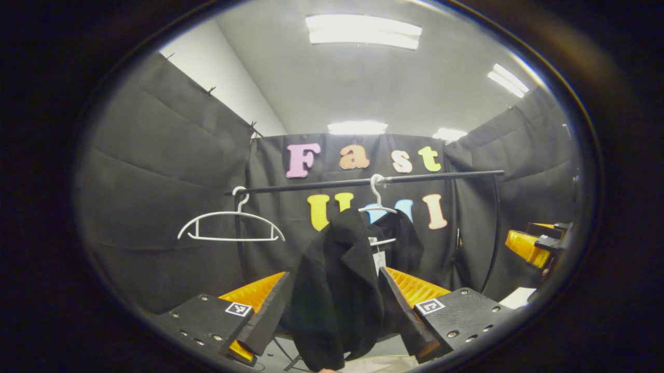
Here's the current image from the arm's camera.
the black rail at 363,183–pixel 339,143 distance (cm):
108.1
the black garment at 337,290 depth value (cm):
27.5
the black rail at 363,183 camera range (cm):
45.5
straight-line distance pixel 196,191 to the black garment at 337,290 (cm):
91.8
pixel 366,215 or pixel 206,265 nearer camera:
pixel 206,265
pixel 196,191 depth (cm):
71.2
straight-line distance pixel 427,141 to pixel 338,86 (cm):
177.5
